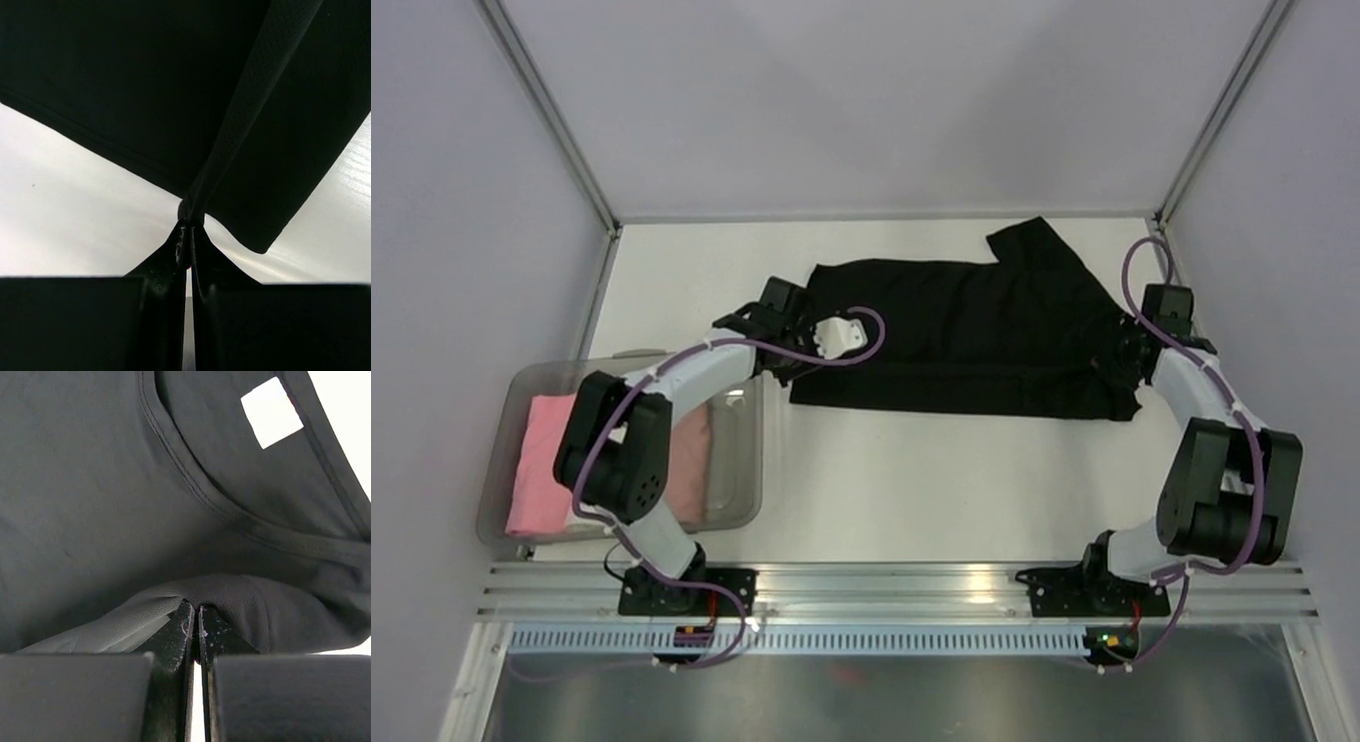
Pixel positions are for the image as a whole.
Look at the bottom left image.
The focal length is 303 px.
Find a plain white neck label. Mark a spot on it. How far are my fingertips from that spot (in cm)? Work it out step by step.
Where the fingertips would meet: pixel (196, 599), depth: about 14.9 cm
Plain white neck label: pixel (272, 413), depth: about 16.5 cm
Forward = object depth - fingertip depth = 16.5 - 14.9 = 1.6 cm
Right of the fingertips: about 4.2 cm
Down from the fingertips: about -10.0 cm
Distance = sqrt(forward^2 + right^2 + down^2) = sqrt(1.6^2 + 4.2^2 + (-10.0)^2) = 11.0 cm
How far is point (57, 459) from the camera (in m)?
0.22
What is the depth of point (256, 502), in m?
0.19
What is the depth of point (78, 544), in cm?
24.5
